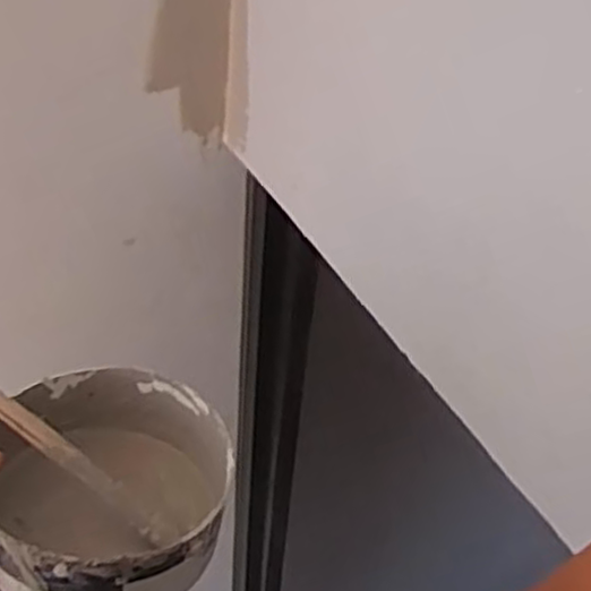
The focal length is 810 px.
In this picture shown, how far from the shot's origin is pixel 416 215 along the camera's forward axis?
0.55 m

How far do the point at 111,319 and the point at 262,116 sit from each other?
0.28 m

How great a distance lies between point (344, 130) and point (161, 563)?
1.121 feet

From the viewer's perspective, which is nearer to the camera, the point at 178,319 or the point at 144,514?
the point at 144,514

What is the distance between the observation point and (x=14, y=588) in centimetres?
53.5

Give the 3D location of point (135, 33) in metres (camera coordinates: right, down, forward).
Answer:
(-0.135, -0.220, 0.691)

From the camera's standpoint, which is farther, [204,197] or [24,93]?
[204,197]

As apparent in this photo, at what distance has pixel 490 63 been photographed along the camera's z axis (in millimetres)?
478

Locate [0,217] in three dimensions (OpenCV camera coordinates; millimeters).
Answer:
(-279, -73, 770)

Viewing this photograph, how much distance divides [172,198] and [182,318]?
15.0cm

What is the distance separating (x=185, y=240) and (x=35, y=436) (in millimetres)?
306

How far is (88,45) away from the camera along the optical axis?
688 mm

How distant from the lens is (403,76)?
1.833ft

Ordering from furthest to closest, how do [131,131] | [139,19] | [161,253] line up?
1. [161,253]
2. [131,131]
3. [139,19]

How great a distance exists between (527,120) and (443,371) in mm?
172

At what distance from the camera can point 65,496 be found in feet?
2.03

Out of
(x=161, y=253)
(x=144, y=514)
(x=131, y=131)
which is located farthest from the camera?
(x=161, y=253)

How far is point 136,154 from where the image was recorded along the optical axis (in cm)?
77.1

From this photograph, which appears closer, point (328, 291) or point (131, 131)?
point (131, 131)

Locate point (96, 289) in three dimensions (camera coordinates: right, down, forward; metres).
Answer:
(-0.205, -0.006, 0.836)

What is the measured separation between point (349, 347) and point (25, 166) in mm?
367

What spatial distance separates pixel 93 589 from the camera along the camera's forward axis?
20.34 inches

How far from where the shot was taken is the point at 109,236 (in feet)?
2.66
